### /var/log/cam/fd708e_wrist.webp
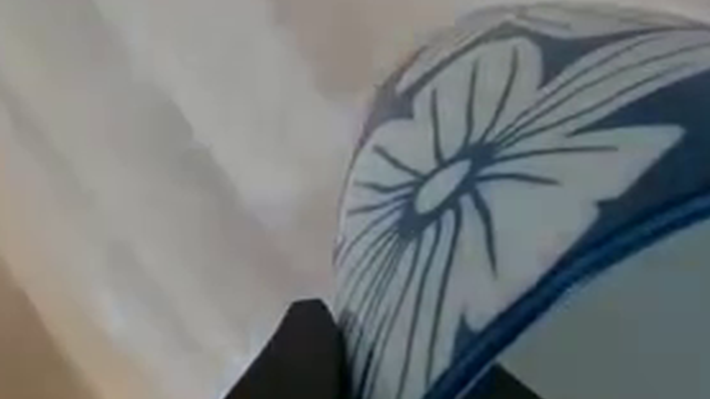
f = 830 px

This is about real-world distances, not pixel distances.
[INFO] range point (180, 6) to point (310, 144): 6.0 centimetres
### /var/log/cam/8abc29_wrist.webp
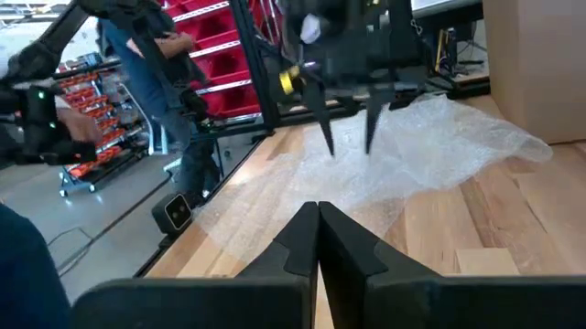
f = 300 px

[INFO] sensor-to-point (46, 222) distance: 278.7 centimetres
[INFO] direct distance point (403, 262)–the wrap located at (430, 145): 46.9 centimetres
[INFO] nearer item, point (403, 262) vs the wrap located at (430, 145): point (403, 262)
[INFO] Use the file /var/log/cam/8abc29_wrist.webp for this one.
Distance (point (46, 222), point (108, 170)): 85.9 centimetres
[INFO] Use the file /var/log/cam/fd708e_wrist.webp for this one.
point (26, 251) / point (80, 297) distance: 2.5 centimetres
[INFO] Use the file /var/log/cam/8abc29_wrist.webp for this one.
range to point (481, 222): 30.9 centimetres
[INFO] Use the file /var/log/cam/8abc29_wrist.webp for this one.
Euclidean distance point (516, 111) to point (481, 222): 21.5 centimetres
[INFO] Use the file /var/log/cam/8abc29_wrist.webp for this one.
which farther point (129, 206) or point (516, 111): point (129, 206)
